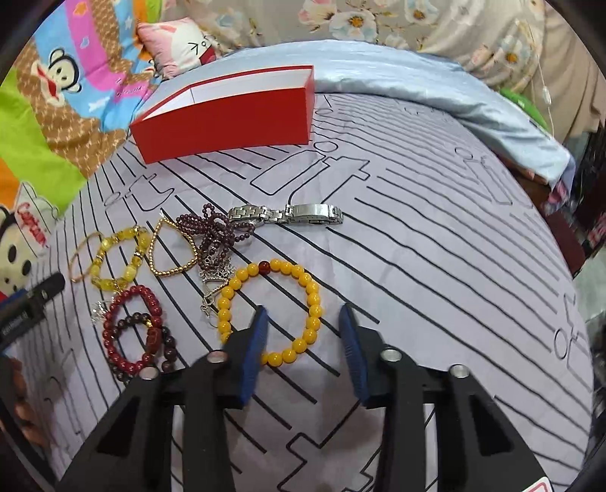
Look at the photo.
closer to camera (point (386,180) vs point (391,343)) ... Point (391,343).
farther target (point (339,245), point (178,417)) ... Point (339,245).
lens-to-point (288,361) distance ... 11.1 centimeters.
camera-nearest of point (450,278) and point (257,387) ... Point (257,387).
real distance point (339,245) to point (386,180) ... 8.5 centimeters.
